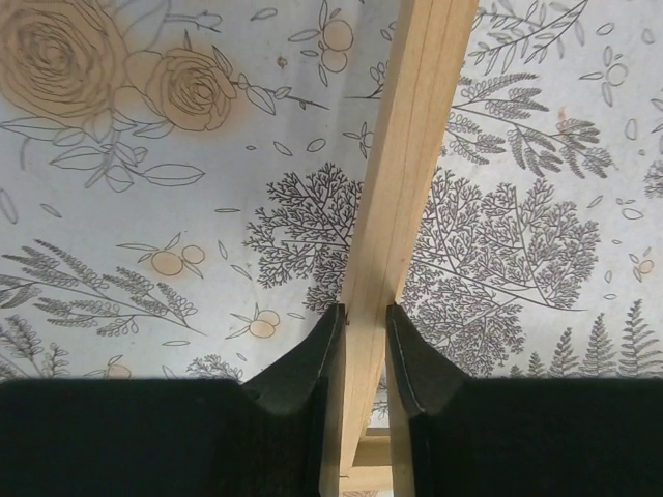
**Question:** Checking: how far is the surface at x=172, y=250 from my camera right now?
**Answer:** 17.9 cm

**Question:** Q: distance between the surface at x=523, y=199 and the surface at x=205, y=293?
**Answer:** 13.7 cm

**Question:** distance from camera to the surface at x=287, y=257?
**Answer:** 18.3 cm

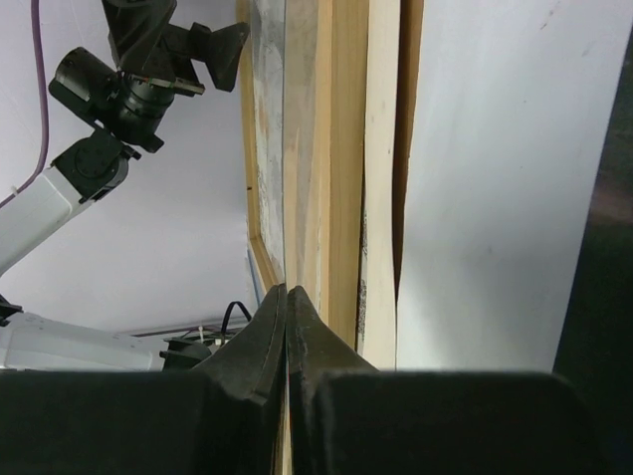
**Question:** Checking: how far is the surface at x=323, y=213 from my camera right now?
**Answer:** 20.9 cm

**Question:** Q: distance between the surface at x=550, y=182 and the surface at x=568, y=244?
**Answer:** 1.3 cm

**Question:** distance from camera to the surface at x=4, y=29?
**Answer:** 51.2 cm

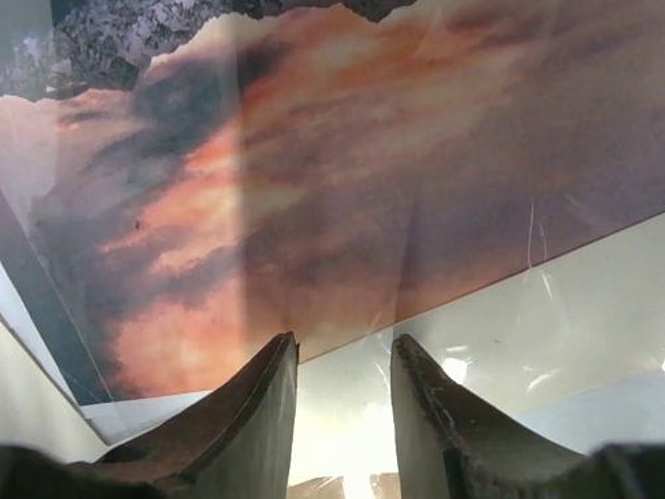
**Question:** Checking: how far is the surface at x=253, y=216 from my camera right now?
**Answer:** 14.4 cm

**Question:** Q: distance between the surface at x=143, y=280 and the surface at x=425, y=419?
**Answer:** 9.9 cm

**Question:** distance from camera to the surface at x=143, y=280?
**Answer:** 15.9 cm

